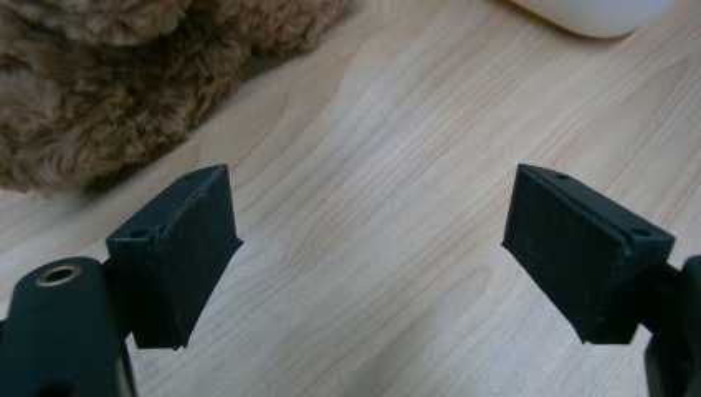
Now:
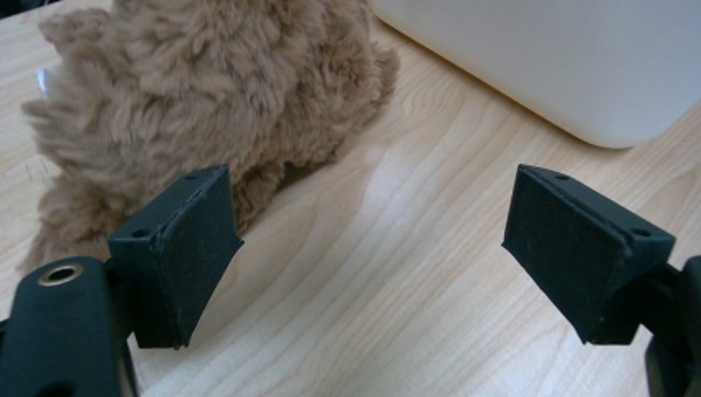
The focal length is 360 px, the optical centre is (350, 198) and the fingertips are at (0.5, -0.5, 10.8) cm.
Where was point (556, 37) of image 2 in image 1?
out of view
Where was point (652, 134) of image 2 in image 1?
[652, 18]
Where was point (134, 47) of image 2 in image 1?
out of view
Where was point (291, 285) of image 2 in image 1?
[259, 166]
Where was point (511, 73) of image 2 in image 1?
out of view
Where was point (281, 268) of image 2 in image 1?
[249, 151]
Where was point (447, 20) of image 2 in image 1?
out of view
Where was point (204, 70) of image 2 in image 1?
out of view
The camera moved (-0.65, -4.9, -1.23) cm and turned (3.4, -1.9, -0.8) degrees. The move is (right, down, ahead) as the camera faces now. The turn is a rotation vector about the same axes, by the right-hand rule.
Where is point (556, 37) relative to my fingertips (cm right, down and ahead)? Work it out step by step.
In image 1: out of view, so can't triangulate
Depth ~ 19.6 cm
Right of the camera ~ 11.3 cm
Down from the camera ~ -8.9 cm
Offset = (right, down, depth) - fingertips = (11.3, -8.9, 19.6) - (0.5, -0.5, 10.8) = (10.8, -8.4, 8.8) cm
Between the fingers? no
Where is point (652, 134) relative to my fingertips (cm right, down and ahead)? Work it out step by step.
In image 1: (652, 18)
Lens distortion: small
Corrected for the turn = (652, 18) rotated by (-3.4, 1.9, 0.8) degrees = (667, 44)
Parallax in y = 44 - 134 = -90 px
Pixels from centre = 44 - 198 = -154 px
Depth = (focal length * move down - pixels from centre * move ahead) / parallax = (360 * (-4.9) - (-154) * (-1.23)) / (-90) = (-1764 - 189.42) / (-90) = -1953.42 / (-90) = 21.7 cm
Right of the camera ~ 18.4 cm
Down from the camera ~ -3.9 cm
Offset = (right, down, depth) - fingertips = (18.4, -3.9, 21.7) - (0.5, -0.5, 10.8) = (17.9, -3.4, 10.9) cm
Between the fingers? no
